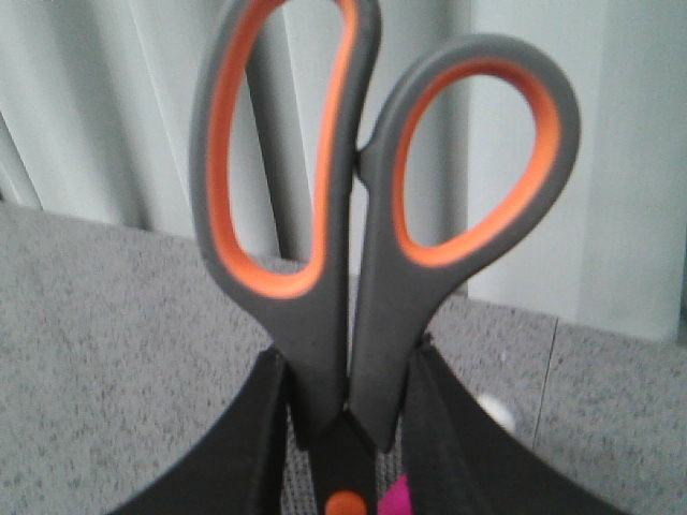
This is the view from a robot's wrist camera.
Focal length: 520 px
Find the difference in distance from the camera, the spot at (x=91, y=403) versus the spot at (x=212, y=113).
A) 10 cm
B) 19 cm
B) 19 cm

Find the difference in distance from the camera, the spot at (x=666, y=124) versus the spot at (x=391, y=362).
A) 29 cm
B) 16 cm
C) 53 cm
B) 16 cm

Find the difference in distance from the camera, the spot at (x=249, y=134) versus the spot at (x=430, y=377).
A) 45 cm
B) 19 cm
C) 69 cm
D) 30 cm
D) 30 cm

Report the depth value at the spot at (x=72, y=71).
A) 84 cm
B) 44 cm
B) 44 cm

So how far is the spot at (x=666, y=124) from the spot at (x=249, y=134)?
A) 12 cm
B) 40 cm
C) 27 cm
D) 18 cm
C) 27 cm

